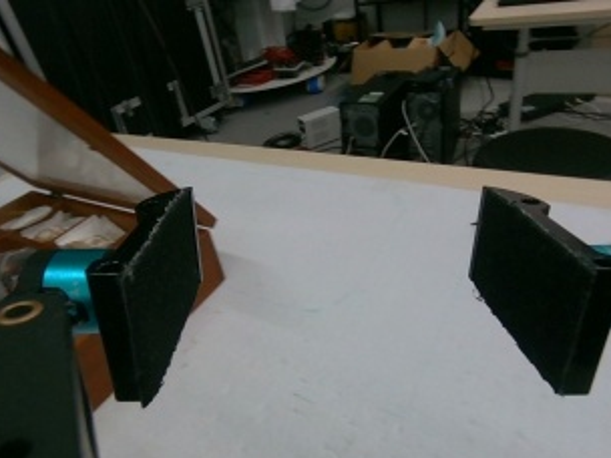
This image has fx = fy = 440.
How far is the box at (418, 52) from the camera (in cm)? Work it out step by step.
Actual size: about 68.9 cm
Opposite edges: (351, 61), (471, 45)
Size in the image = sqrt((471 - 351)^2 + (61 - 45)^2) = 121 px
Depth = focal length * actual size / size in the image = 440 * 68.9 / 121 = 250.5 cm
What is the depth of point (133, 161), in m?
0.277
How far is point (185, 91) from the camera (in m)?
2.433
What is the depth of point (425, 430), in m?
0.235
